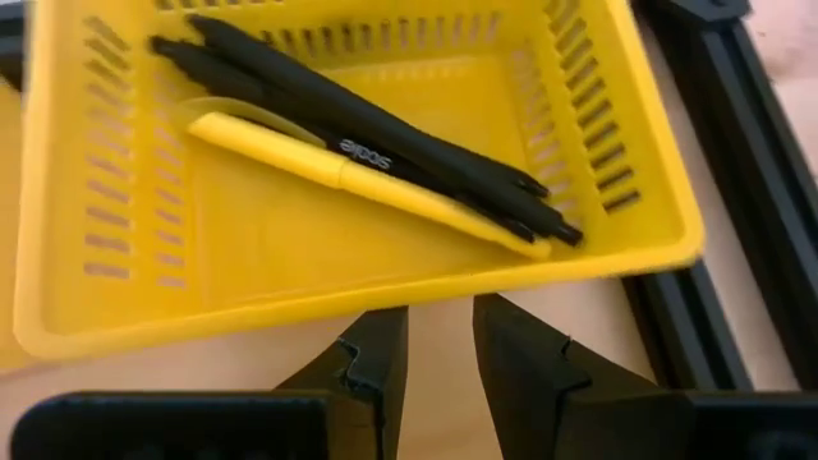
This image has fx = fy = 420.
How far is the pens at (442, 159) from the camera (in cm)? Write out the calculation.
Physical size ≈ 14.3 cm
Edges: (191, 23), (582, 235)
Size in the image = √((582 - 191)² + (235 - 23)²) = 445 px
Depth = focal length · physical size / size in the image = 420 · 14.3 / 445 = 13.5 cm
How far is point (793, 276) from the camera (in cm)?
15.0
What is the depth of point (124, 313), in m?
0.106
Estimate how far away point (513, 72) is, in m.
0.168
